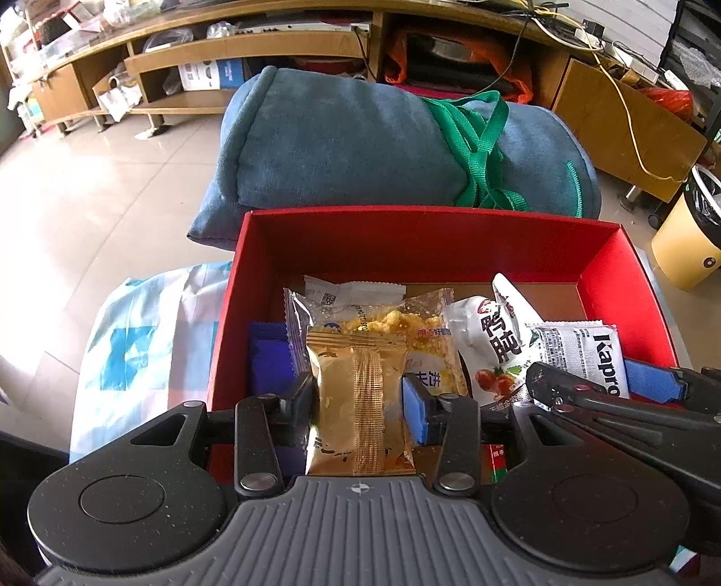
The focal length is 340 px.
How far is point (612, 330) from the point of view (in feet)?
0.50

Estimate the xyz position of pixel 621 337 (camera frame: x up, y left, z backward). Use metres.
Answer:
(-0.026, -0.200, -0.200)

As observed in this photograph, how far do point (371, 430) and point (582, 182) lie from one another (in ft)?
0.98

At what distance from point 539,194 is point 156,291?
34.3 cm

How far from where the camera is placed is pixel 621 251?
19.9 cm

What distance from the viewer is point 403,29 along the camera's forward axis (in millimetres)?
544

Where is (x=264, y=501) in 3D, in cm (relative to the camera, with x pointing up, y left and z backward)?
(-3.7, 1.8, -5.3)

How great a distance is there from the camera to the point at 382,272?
0.24 meters

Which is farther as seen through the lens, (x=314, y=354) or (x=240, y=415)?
(x=314, y=354)

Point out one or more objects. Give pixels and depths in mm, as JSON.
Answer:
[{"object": "gold packet", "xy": [358, 392], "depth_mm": 139}]

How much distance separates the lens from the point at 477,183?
0.25m

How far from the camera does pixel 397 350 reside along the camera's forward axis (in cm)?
15.2

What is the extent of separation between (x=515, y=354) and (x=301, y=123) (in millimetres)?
208

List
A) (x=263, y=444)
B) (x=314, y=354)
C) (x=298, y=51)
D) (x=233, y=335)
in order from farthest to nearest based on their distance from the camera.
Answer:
(x=298, y=51)
(x=233, y=335)
(x=314, y=354)
(x=263, y=444)

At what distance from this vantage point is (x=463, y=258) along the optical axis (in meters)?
0.23

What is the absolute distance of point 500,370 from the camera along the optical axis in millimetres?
182

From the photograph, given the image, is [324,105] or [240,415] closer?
[240,415]

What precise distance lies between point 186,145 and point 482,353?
95.5 cm
